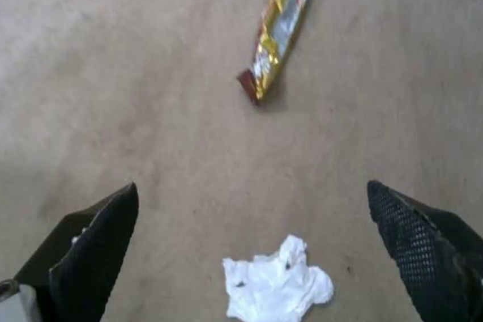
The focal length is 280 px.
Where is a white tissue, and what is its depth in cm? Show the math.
Location: (274, 290)
Opposite edges: (232, 317), (332, 282)
Apparent span = √((332 − 232)² + (317 − 282)²) = 106 px
Real span ≈ 9.9 cm
Distance = focal length × real span / apparent span = 280 × 9.9 / 106 = 26.2 cm
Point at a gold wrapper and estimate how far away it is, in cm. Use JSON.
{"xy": [274, 41], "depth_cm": 35.5}
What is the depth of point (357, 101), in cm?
34.5
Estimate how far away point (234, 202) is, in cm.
31.1
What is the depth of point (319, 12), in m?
0.409
